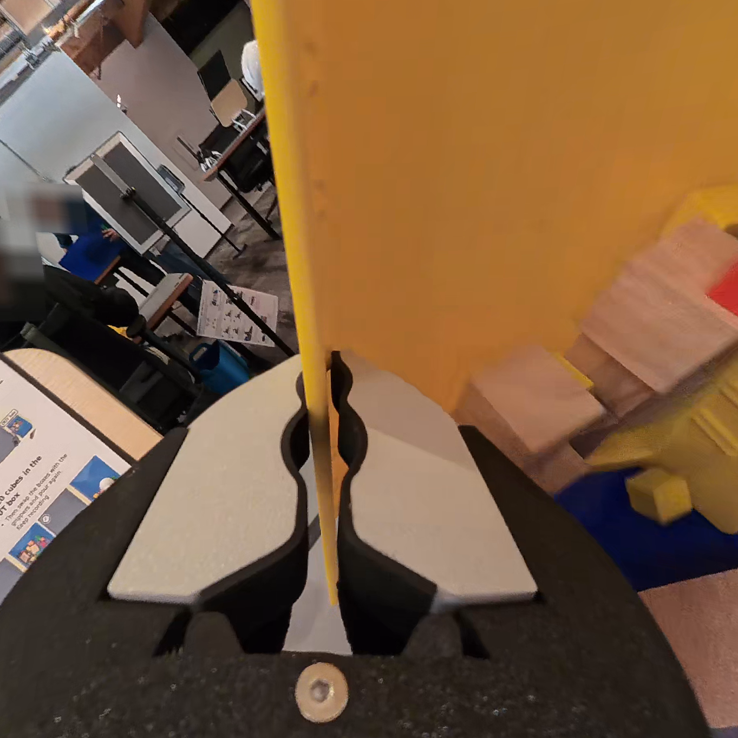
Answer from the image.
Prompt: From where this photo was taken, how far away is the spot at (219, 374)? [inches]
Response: 89.3

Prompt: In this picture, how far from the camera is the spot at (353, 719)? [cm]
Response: 4.5

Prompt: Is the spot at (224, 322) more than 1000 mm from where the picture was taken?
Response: yes

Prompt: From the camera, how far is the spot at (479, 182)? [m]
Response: 0.171

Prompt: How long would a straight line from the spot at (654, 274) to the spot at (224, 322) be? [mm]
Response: 2245

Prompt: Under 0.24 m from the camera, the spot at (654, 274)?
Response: yes

